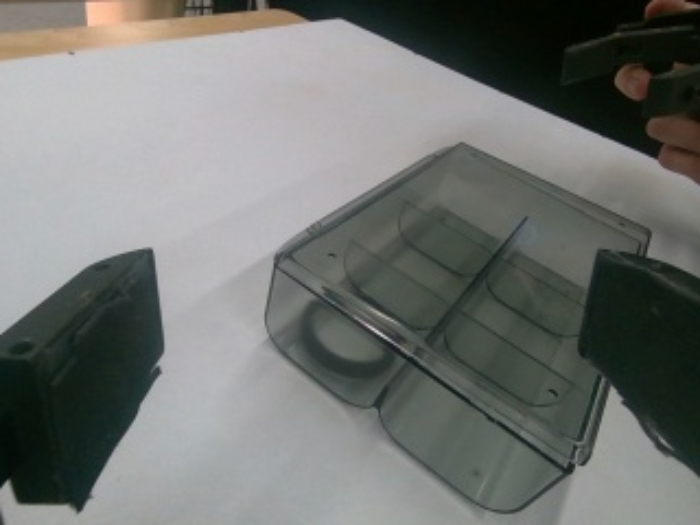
Pixel 88,359 has a depth from the camera of 0.066 meters.
The estimated distance from pixel 228,40 to pixel 147,75 is 0.149 meters.
The camera sees pixel 86,95 at a depth of 0.331 meters.
Relative to the camera, pixel 71,160 sits at a depth of 0.268 meters.
